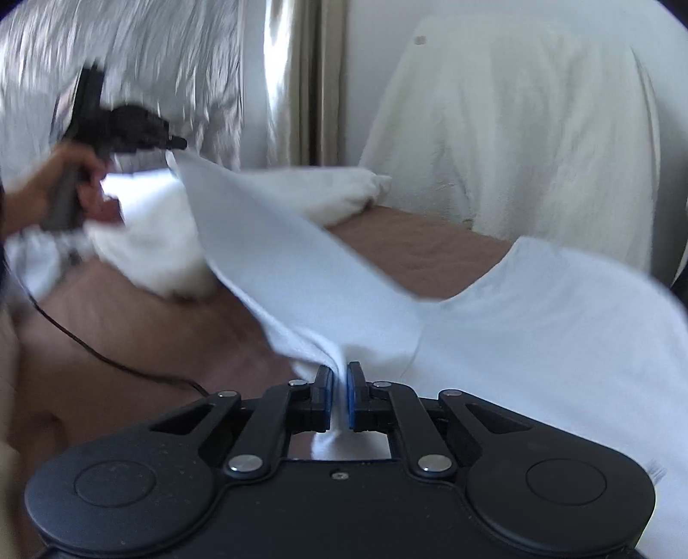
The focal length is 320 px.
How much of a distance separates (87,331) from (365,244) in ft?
1.267

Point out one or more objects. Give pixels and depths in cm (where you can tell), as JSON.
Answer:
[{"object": "cream pillow", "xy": [336, 194], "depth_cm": 55.6}, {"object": "white long-sleeved garment", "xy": [538, 327], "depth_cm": 29.4}, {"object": "brown bed", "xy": [129, 327], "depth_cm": 28.2}, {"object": "black cable", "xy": [108, 361]}]

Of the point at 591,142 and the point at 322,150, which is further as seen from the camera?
the point at 322,150

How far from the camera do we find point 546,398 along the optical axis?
0.214m

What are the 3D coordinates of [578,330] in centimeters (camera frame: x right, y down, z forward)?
(27.4, 4.0, 28.6)

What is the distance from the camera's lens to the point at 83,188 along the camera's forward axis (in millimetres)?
254

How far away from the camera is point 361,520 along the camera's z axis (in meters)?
0.043

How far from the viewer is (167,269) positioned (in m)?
0.329

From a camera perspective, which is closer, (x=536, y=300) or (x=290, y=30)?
(x=536, y=300)

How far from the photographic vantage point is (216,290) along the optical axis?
35.3cm

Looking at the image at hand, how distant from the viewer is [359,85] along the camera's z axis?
1.164 meters

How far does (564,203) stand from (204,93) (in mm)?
1150

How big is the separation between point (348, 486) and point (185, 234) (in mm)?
418

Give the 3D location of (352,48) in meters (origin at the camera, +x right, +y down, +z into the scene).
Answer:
(0.063, -1.081, 1.088)

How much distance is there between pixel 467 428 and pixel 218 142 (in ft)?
4.049

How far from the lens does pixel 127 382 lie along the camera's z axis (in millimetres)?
220

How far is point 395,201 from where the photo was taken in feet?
2.779

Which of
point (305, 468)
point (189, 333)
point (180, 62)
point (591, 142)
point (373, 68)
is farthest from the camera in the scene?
point (373, 68)
